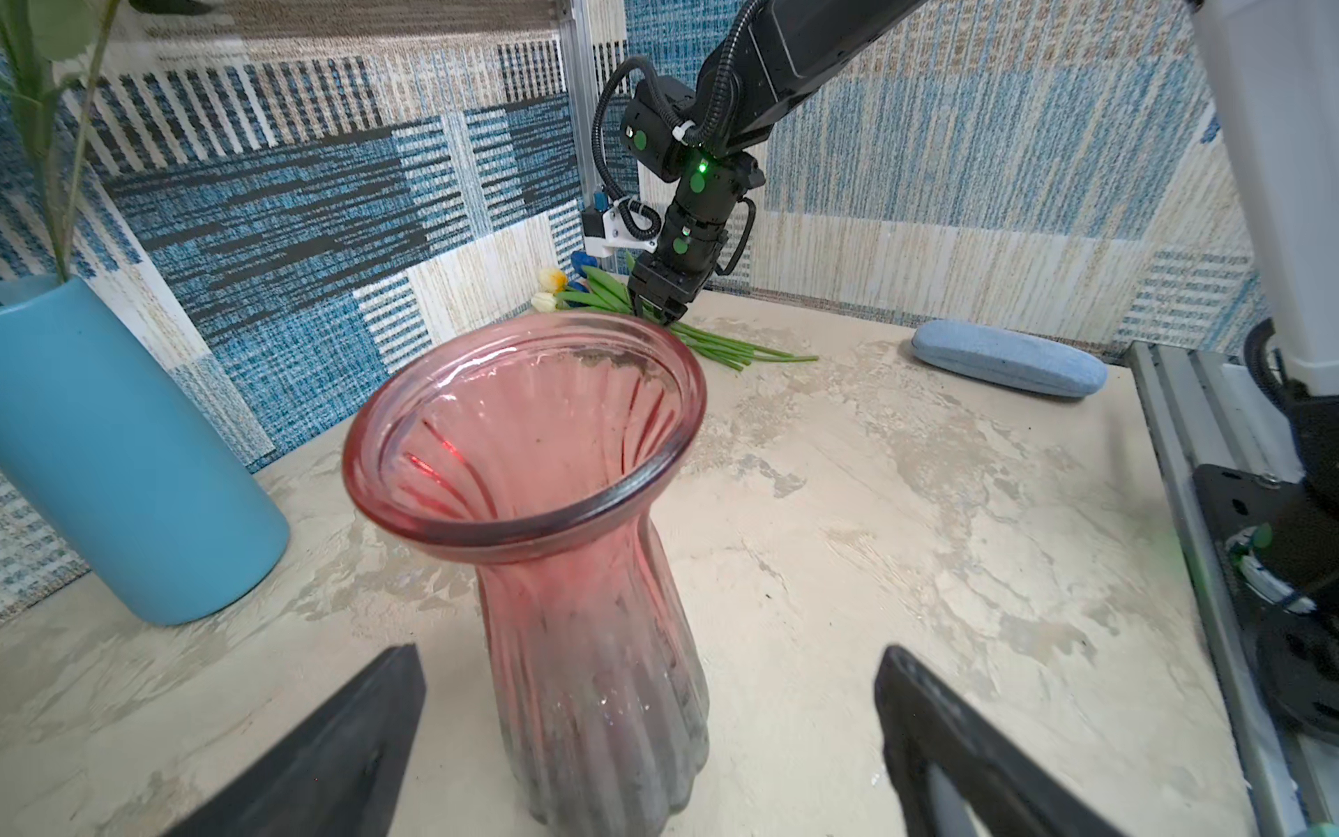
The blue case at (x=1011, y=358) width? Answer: Somewhere near 2.1 inches.
